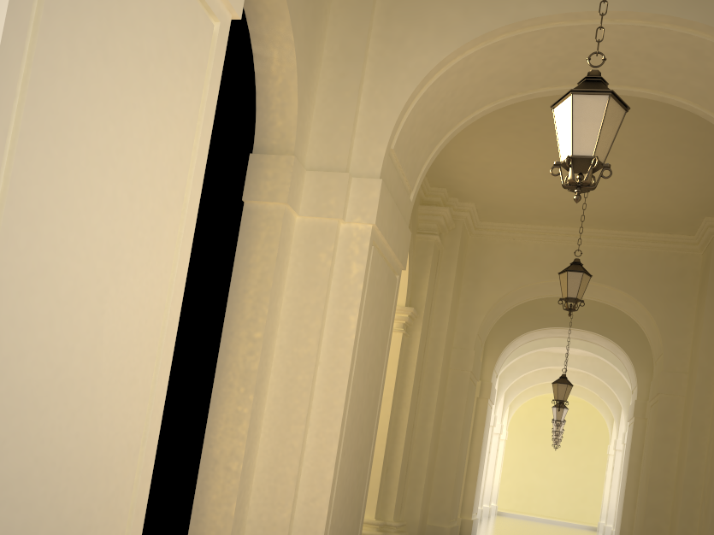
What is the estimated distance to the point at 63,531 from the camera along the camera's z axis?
2918 mm

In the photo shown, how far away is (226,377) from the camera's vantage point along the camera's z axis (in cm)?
652

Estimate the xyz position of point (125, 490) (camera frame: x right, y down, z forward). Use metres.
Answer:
(-1.07, 1.02, 3.33)

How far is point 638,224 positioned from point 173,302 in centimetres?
1228

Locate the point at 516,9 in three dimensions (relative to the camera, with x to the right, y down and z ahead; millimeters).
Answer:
(1439, -2266, 7253)

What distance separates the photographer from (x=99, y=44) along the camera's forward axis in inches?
122

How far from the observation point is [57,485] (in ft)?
9.45

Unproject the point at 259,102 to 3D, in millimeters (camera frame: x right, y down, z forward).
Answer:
(-866, -1432, 7086)

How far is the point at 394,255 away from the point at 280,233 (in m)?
1.53

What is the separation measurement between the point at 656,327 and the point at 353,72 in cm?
957

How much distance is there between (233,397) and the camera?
6.45 m

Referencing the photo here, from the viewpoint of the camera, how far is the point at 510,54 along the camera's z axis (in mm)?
7663

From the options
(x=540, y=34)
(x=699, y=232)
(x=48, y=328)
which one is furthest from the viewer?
(x=699, y=232)

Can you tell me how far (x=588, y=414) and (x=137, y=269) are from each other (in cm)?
3901

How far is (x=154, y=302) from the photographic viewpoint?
11.6 feet

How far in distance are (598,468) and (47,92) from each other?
130 ft

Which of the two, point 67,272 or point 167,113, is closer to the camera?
point 67,272

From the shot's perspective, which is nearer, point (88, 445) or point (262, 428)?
point (88, 445)

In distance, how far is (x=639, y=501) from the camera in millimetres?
14422

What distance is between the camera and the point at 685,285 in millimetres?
14336

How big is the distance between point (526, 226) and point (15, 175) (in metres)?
13.4

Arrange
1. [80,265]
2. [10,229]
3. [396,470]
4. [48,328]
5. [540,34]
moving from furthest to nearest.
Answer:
[396,470] > [540,34] > [80,265] > [48,328] > [10,229]

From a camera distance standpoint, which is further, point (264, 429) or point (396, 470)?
point (396, 470)
